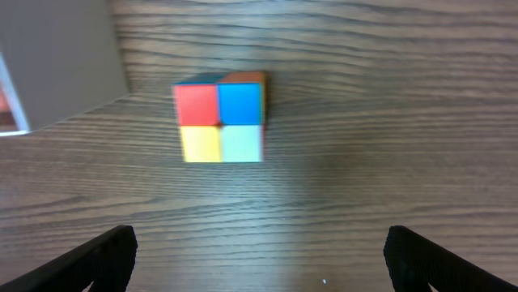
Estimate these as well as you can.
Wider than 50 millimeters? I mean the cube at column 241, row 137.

No.

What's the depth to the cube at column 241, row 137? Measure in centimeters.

It's 15.8 centimeters away.

